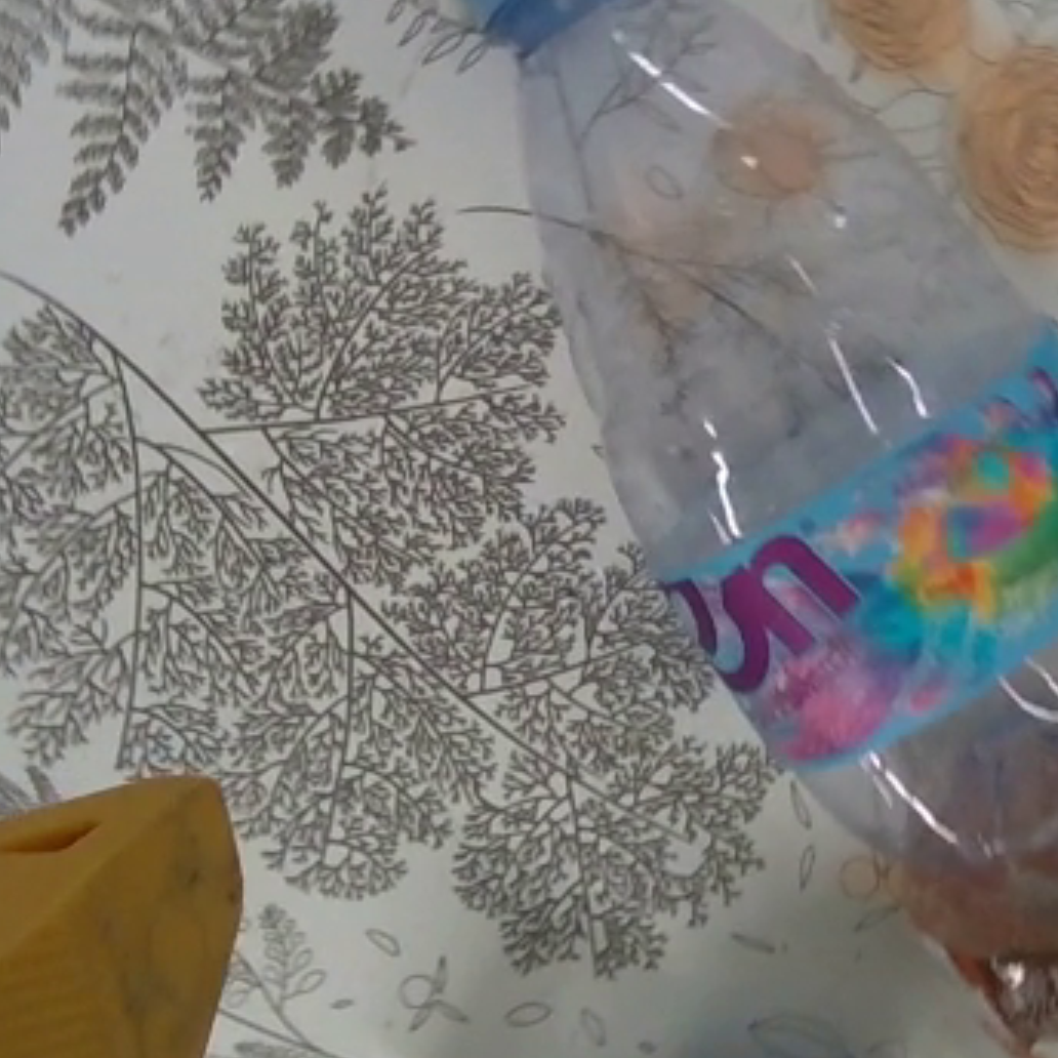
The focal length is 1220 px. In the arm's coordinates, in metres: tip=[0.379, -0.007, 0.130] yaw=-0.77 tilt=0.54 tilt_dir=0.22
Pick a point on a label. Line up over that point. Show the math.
Label: at (914, 579)
Going straight down, the gripper lands at: (505, 589)
Gap right in the image ~ 0.052 m
Gap up in the image ~ 0.006 m
Image right, in the arm's axes = (cos(yaw), sin(yaw)) = (cos(-0.77), sin(-0.77)) = (0.718, -0.696)
Image up, in the arm's axes = (-sin(yaw), cos(yaw)) = (0.696, 0.718)
Move = gap right * image right + gap up * image up = 0.052 * (0.718, -0.696) + 0.006 * (0.696, 0.718) = (0.042, -0.032) m
Goal = tip + move = (0.379, -0.007) + (0.042, -0.032) = (0.421, -0.039) m
Length of the move = sqrt(0.042**2 + (-0.032)**2) = 0.053 m
Already lined up (within 0.02 m)? 0.053 >= 0.02, so no
